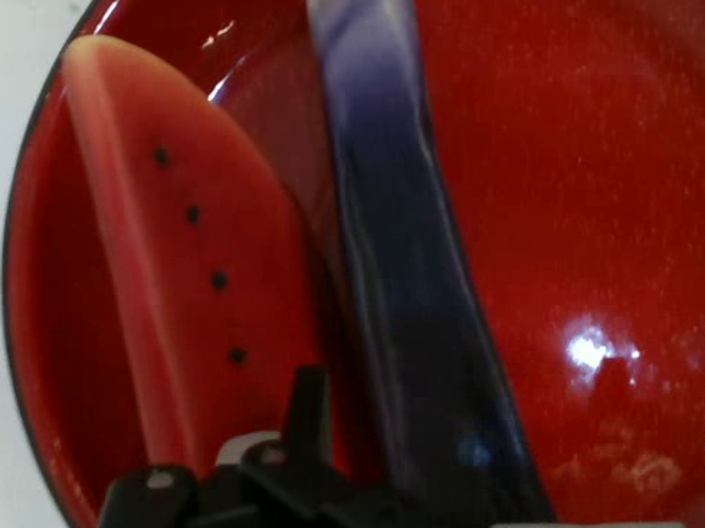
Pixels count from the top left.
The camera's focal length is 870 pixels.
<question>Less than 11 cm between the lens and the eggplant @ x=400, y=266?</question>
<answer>no</answer>
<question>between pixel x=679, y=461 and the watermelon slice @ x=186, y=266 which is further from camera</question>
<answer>pixel x=679, y=461</answer>
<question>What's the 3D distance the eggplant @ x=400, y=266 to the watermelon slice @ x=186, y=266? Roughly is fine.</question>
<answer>6 cm</answer>
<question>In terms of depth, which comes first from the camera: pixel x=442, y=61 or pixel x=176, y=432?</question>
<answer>pixel x=176, y=432</answer>
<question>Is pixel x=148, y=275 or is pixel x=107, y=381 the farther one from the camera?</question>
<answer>pixel x=107, y=381</answer>
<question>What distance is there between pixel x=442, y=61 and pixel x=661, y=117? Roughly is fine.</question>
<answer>7 cm</answer>
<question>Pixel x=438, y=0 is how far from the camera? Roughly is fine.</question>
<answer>27 cm</answer>
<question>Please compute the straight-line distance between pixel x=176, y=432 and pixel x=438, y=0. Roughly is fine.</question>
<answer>16 cm</answer>
